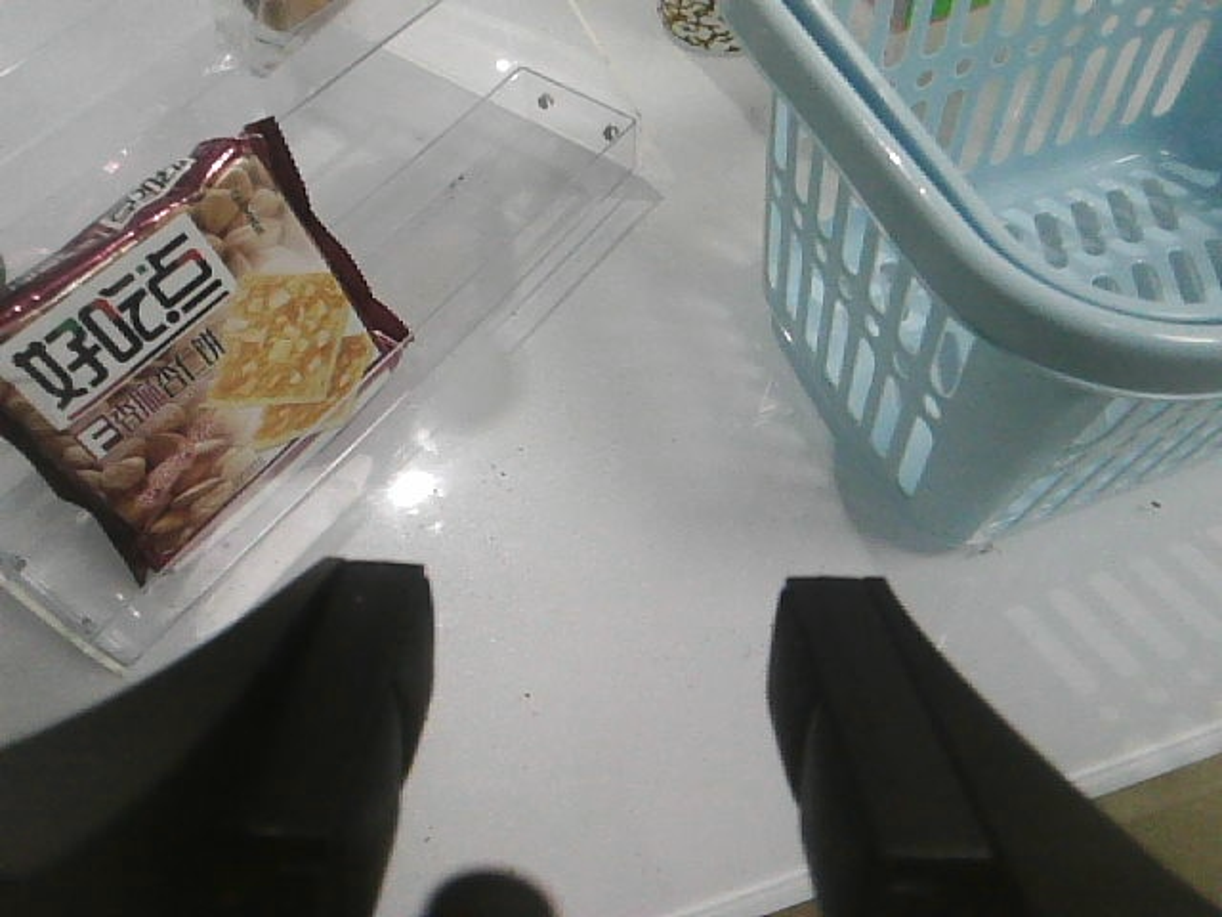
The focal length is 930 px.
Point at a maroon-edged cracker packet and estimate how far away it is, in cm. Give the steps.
Pixel: (205, 329)
Opposite edges: (35, 465), (335, 238)
Size in the image = sqrt((335 - 35)^2 + (465 - 238)^2) = 376 px
Real size ≈ 13.9 cm
Depth = focal length * real size / size in the image = 930 * 13.9 / 376 = 34.4 cm
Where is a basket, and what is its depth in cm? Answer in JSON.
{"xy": [995, 228], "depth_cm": 23.6}
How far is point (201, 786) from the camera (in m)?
0.07
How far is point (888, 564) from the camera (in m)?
0.39
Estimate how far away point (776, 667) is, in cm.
11.1
